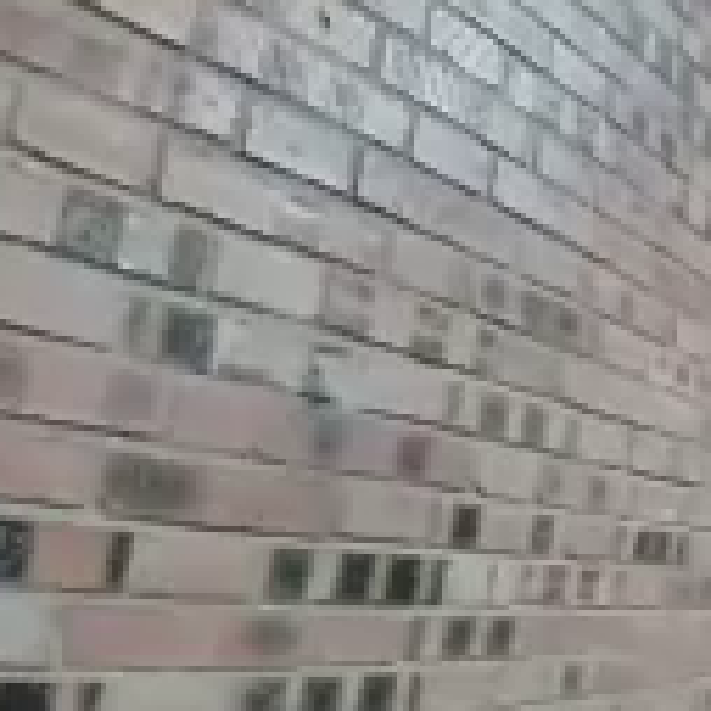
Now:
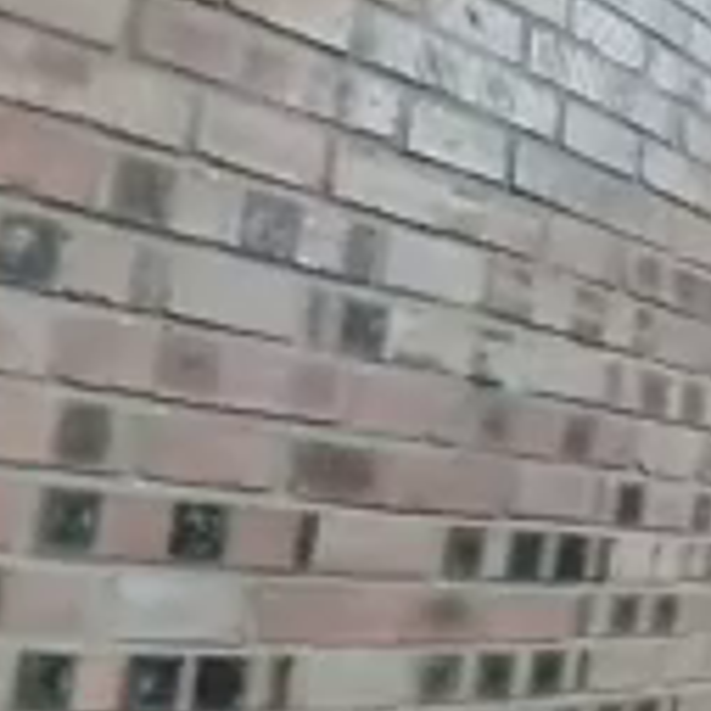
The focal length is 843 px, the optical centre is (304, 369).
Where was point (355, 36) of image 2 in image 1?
[196, 31]
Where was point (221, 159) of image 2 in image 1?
[40, 151]
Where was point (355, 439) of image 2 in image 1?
[174, 453]
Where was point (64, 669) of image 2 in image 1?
out of view
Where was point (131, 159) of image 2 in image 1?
out of view
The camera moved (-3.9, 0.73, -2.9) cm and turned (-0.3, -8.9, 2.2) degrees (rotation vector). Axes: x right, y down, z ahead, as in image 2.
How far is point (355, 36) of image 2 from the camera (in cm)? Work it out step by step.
In image 1: (196, 31)
Lens distortion: too large to triangulate
Estimated depth ≈ 66.9 cm
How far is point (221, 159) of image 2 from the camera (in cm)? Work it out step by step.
In image 1: (40, 151)
Lens distortion: too large to triangulate
Estimated depth ≈ 61.6 cm
